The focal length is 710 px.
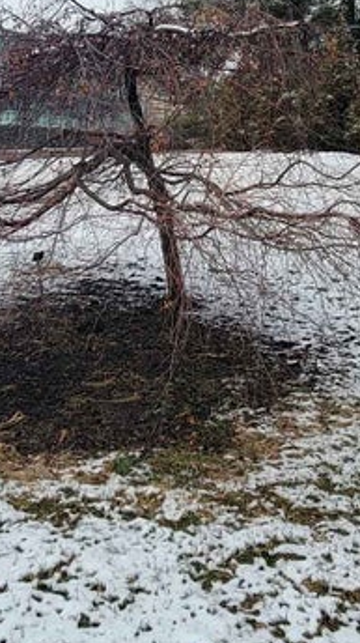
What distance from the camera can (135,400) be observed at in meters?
3.51

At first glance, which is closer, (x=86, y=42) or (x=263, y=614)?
(x=263, y=614)

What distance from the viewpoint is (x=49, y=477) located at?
9.59ft

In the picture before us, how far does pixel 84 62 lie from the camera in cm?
303

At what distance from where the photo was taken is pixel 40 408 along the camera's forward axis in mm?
3429

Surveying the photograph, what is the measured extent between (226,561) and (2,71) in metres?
2.28

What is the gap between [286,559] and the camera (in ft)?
8.33

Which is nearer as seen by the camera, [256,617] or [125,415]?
[256,617]

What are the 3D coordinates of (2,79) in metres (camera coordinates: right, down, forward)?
(-0.84, -1.14, 3.21)

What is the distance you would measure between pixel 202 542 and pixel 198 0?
260 cm

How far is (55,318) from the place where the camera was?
14.3ft

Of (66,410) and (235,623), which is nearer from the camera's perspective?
(235,623)

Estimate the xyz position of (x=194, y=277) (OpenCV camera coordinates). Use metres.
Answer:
(0.09, -0.29, 4.64)

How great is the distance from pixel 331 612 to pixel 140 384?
1559mm

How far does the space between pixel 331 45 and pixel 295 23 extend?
0.54 meters

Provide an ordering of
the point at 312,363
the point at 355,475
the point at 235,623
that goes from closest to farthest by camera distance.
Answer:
the point at 235,623, the point at 355,475, the point at 312,363

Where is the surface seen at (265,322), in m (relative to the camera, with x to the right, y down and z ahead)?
(0.53, -0.01, 4.57)

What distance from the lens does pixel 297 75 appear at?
348cm

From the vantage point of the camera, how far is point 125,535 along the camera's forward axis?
262cm

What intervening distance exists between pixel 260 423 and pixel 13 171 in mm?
1676

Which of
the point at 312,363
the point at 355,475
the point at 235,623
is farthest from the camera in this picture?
the point at 312,363

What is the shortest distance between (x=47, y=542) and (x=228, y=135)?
216 cm

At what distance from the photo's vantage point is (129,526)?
2670 millimetres
